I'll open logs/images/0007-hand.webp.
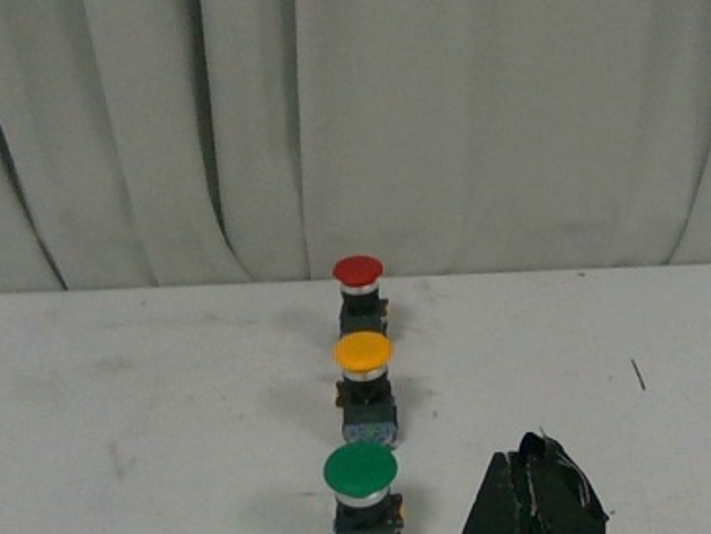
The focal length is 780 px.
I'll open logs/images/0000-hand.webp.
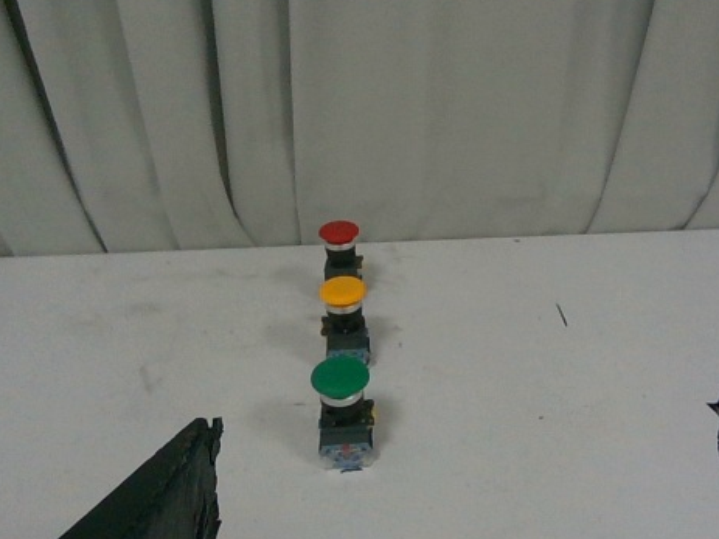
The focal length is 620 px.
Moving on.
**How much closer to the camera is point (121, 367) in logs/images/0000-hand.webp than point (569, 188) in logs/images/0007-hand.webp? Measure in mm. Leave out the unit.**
98

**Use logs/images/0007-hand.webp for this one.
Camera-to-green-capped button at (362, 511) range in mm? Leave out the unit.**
405

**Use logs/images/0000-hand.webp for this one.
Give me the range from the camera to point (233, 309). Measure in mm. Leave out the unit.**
620

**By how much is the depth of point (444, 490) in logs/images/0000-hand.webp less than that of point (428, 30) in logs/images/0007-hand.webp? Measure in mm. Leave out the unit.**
173

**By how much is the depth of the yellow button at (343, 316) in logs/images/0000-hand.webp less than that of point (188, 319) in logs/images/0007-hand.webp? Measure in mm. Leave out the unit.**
195

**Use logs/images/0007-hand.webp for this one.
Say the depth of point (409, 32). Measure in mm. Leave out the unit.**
586

